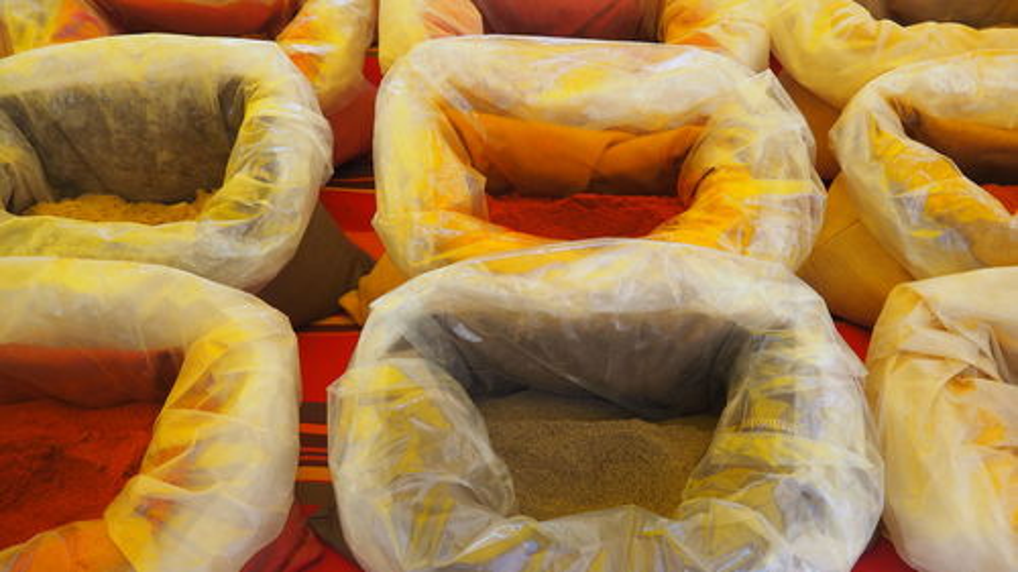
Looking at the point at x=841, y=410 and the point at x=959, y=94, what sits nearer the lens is the point at x=841, y=410.
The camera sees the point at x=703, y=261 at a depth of 89.2 centimetres.
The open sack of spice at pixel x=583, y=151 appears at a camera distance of 109.3 centimetres.
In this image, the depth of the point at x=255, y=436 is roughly 81.6 centimetres.
